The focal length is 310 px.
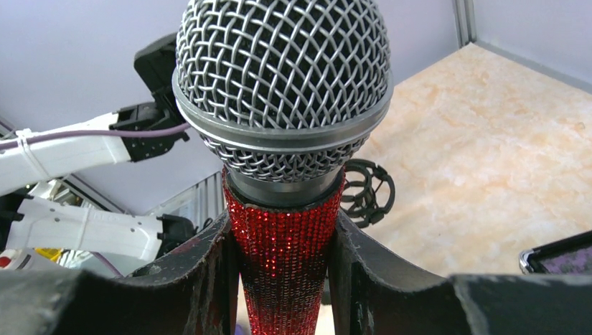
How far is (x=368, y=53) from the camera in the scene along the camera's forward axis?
0.07 meters

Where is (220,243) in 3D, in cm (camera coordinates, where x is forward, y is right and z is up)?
(9.7, -2.4, -2.4)

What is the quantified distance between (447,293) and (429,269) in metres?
0.46

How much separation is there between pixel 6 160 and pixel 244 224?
1.430 ft

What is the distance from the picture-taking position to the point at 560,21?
0.54 meters

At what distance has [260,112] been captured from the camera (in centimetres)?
6.5

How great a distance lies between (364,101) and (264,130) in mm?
23

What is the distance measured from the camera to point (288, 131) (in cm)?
6.5

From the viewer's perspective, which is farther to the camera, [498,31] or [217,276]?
[498,31]

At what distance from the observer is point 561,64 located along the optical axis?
57.3 centimetres

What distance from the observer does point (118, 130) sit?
400mm

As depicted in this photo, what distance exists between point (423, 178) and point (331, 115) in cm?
52.6

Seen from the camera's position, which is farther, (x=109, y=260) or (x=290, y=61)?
(x=109, y=260)

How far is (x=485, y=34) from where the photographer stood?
28.26 inches

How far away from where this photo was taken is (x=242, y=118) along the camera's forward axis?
0.07 meters

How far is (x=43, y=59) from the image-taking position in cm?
59.8

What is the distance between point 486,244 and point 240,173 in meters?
0.46

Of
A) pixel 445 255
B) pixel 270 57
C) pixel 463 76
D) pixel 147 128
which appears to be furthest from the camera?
pixel 463 76

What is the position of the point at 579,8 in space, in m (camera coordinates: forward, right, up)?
(0.494, 0.453, 0.255)

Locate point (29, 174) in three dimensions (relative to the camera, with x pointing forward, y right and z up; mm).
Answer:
(391, -342, -9)

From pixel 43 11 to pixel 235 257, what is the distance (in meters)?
0.70

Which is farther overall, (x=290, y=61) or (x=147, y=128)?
(x=147, y=128)

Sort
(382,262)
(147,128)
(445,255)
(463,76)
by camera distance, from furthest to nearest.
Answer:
(463,76) → (445,255) → (147,128) → (382,262)
